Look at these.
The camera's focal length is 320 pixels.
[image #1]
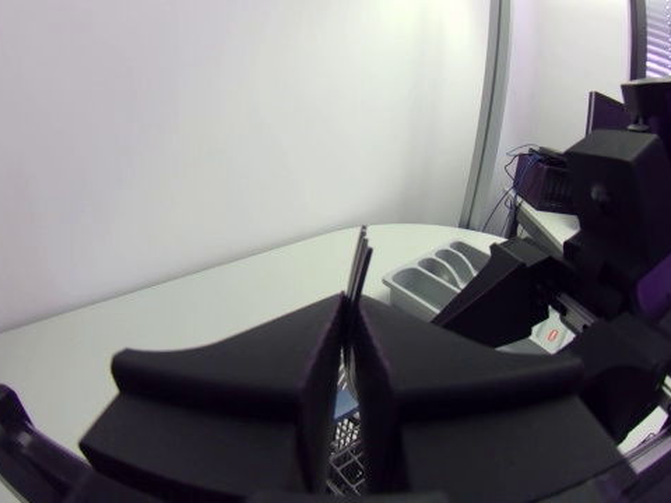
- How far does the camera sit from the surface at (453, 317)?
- 0.147 m.
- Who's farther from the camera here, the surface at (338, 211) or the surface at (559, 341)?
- The surface at (338, 211).
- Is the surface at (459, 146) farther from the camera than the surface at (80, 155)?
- Yes.
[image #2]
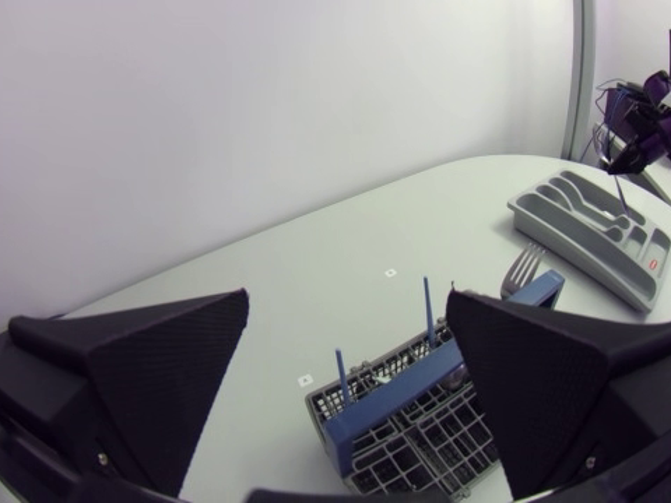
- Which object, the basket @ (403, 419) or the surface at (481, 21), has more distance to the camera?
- The surface at (481, 21).
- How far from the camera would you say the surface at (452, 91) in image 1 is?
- 0.981 m.
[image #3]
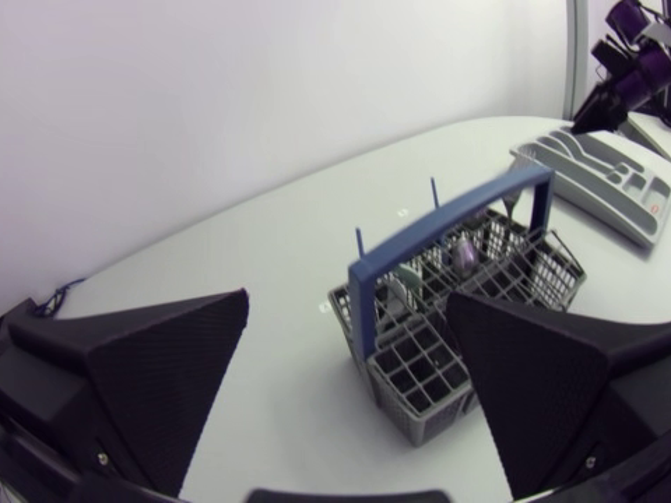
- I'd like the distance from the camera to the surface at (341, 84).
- 0.657 m.
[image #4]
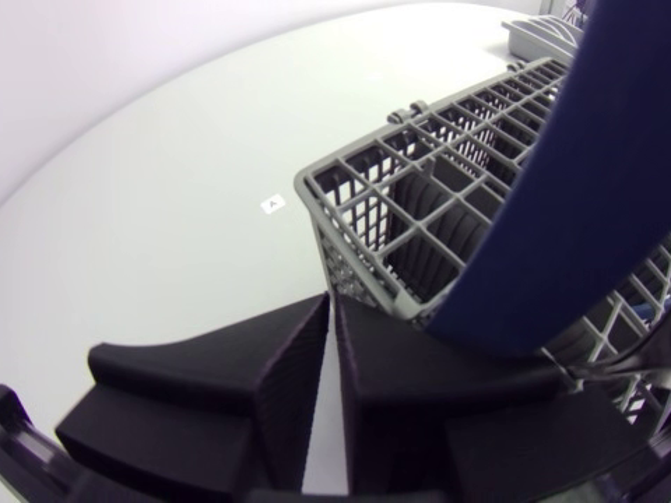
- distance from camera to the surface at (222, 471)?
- 0.033 m.
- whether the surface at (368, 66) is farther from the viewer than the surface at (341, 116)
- Yes.
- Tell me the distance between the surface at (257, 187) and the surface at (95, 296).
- 0.181 m.
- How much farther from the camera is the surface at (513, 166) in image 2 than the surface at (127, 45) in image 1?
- 0.384 m.
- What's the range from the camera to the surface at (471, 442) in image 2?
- 0.204 m.
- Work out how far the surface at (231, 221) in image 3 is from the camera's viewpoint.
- 0.650 m.
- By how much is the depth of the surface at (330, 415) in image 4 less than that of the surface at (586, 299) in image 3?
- 0.168 m.
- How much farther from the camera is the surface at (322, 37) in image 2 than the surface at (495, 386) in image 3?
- 0.448 m.
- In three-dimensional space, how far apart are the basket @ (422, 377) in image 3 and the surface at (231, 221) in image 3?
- 0.535 m.
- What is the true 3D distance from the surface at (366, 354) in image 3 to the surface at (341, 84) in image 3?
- 0.628 m.
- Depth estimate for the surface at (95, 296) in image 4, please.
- 0.220 m.
